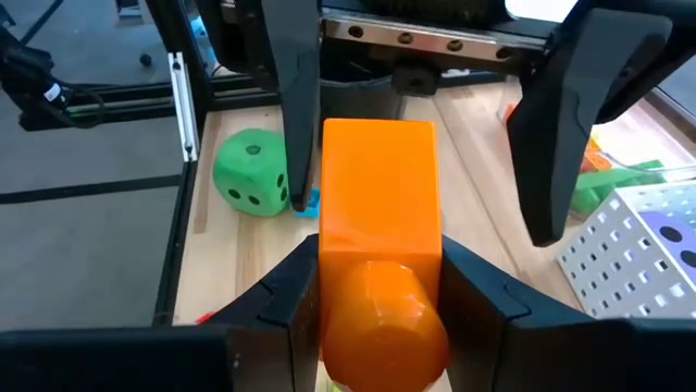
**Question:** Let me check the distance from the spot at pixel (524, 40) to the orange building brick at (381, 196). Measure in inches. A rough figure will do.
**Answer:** Roughly 4 inches

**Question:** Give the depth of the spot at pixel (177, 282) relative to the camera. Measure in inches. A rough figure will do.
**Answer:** Roughly 15 inches

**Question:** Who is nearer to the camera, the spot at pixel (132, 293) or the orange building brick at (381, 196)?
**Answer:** The orange building brick at (381, 196)

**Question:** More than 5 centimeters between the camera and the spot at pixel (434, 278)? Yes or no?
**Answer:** Yes

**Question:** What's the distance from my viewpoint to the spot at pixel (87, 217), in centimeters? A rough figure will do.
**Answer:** Roughly 147 centimeters

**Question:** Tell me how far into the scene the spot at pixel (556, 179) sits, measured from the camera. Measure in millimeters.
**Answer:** Roughly 109 millimeters

